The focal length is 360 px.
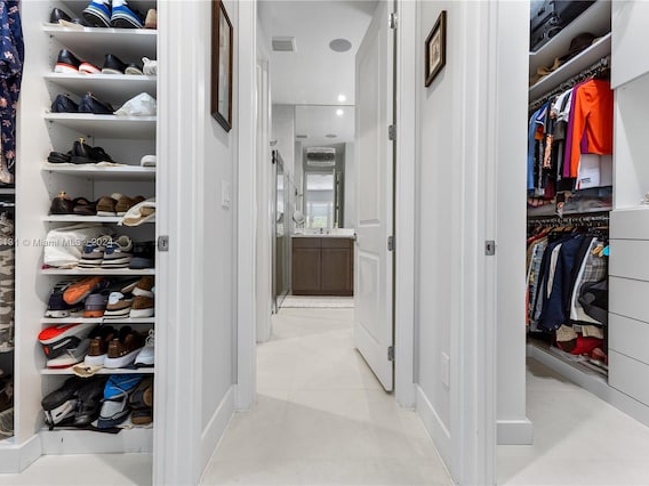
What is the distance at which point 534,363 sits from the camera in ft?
7.86

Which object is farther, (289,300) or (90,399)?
(289,300)

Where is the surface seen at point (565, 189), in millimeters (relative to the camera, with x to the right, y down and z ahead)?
(1438, -317, 2110)

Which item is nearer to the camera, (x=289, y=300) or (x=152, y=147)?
(x=152, y=147)

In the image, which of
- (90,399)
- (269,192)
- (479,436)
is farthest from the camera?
(269,192)

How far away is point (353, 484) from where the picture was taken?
1241mm

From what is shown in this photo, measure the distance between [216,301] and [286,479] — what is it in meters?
0.71

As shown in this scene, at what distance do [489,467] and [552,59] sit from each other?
8.57 feet

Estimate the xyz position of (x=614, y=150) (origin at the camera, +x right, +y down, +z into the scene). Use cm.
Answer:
(151, -49, 184)

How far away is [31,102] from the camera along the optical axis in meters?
1.32

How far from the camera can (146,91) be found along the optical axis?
154 centimetres

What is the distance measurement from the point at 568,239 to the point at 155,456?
228cm

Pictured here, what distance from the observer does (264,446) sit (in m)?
1.48

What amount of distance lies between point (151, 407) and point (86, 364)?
0.98 feet

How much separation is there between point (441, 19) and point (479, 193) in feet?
2.53

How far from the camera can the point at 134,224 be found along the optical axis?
1363mm

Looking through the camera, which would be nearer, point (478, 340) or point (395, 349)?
point (478, 340)

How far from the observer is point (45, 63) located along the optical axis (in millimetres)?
1389

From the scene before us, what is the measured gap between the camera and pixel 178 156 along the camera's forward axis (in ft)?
3.79

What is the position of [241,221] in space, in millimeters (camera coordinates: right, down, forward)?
(-413, -106, 1806)

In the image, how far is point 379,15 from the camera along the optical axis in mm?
2067

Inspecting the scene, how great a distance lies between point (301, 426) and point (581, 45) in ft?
8.68

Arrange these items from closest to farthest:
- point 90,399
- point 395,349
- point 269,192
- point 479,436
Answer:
1. point 479,436
2. point 90,399
3. point 395,349
4. point 269,192
